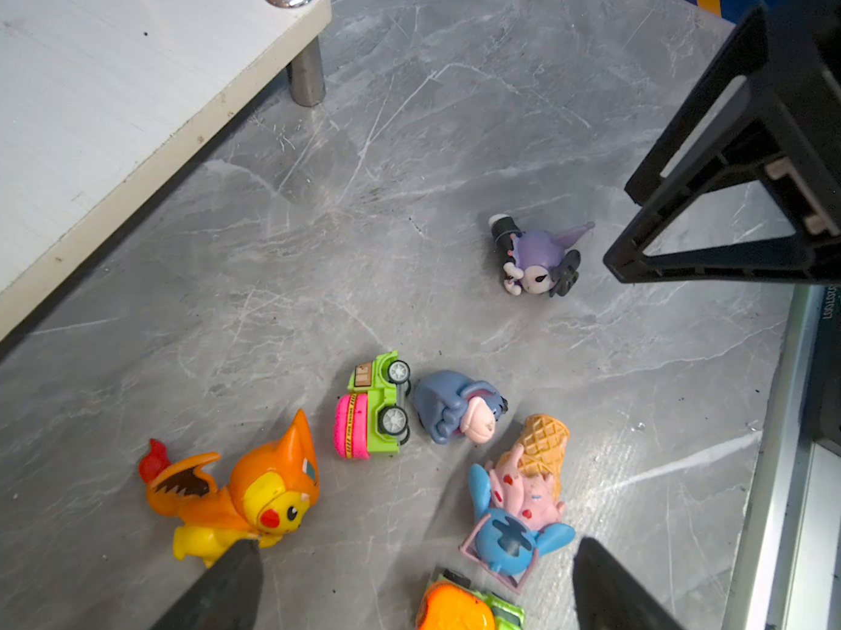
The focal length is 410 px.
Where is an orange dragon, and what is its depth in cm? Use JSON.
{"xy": [259, 509], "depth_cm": 16.7}
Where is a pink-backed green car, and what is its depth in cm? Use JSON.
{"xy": [373, 430], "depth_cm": 19.7}
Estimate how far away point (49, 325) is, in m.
0.222
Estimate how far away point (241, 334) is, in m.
0.232
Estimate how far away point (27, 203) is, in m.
0.175
